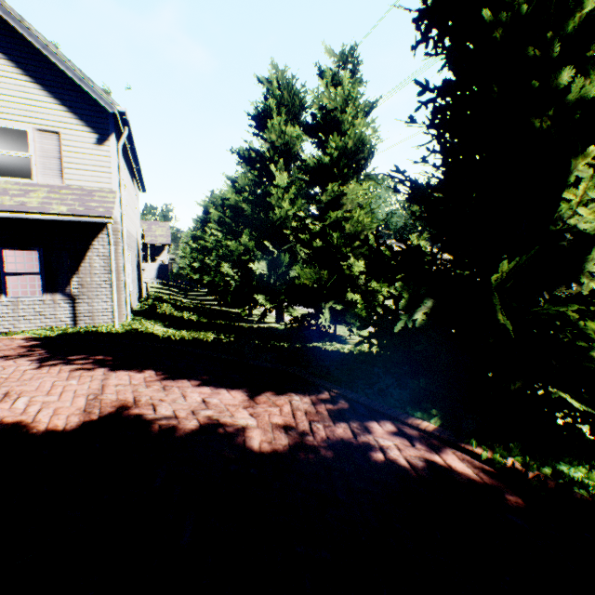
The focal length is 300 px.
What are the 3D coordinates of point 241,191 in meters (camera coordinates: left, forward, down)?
(3.59, 18.98, -6.73)

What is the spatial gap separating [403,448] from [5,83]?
13.3 metres

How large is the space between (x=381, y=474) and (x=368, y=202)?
751 cm

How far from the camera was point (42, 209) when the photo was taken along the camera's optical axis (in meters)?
8.16

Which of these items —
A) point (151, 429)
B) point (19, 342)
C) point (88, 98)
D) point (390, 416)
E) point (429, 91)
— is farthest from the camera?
point (88, 98)

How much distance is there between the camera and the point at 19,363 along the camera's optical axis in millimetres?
5480

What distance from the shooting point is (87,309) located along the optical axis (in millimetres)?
9781

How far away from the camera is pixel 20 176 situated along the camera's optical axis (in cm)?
1570

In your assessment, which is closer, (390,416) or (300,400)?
(390,416)

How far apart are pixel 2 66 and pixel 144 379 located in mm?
10473

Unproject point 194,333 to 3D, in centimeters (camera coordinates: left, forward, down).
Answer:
(339, 982, 118)

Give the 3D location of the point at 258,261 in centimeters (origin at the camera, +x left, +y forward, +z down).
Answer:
(172, 1323, -159)

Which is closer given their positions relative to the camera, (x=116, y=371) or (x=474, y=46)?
(x=474, y=46)

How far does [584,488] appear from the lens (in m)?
2.75

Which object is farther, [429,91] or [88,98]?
[88,98]

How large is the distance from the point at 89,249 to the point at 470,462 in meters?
11.3

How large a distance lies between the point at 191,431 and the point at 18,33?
40.8ft

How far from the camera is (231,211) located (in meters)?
19.0

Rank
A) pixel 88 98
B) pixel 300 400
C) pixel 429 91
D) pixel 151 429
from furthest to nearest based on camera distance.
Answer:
pixel 88 98, pixel 429 91, pixel 300 400, pixel 151 429

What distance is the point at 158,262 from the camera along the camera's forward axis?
54.2m

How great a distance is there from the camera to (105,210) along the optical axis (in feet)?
29.1

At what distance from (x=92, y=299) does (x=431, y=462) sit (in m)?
10.7

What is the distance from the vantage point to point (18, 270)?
12.1m
